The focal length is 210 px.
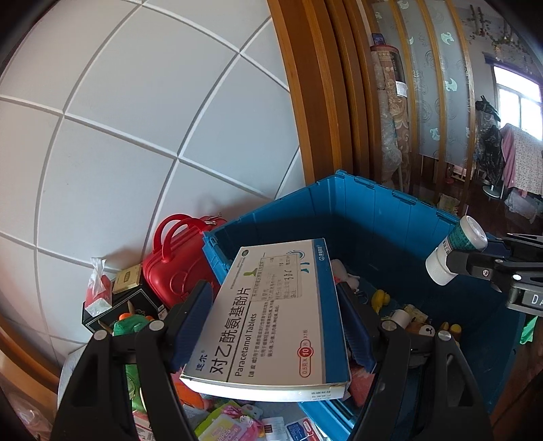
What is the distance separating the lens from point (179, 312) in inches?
3.27

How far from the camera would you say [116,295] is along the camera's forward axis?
0.48m

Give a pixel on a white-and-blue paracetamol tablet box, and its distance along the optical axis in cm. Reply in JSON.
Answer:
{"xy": [275, 322], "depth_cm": 9.2}

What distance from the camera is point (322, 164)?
767 mm

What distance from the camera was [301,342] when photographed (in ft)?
0.26

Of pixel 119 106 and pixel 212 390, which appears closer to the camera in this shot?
pixel 212 390

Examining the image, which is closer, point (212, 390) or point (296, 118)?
point (212, 390)

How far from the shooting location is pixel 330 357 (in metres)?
0.07

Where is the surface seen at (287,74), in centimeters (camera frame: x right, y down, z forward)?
(5.8, -54.2, 58.1)

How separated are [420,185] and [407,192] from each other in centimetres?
24.2

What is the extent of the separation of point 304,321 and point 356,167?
922mm

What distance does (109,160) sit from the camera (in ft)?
1.44

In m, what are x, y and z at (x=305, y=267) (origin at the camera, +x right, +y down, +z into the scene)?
(0.022, 0.024, 0.129)

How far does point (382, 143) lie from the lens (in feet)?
3.04

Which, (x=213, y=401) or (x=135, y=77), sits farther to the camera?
(x=135, y=77)

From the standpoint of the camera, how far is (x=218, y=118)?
587 mm

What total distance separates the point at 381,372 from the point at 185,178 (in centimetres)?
67.0

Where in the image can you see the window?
(516, 102)

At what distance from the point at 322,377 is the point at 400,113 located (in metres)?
1.33
